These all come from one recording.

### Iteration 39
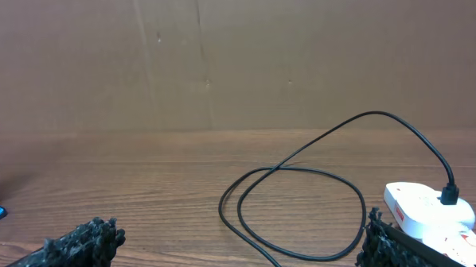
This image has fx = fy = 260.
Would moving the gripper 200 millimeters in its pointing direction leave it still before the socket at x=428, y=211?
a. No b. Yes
a


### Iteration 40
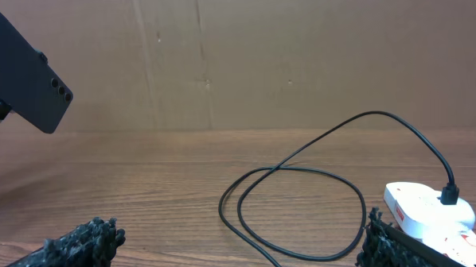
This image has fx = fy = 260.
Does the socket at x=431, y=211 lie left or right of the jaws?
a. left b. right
b

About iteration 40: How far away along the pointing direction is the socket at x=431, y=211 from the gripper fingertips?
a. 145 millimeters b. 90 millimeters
a

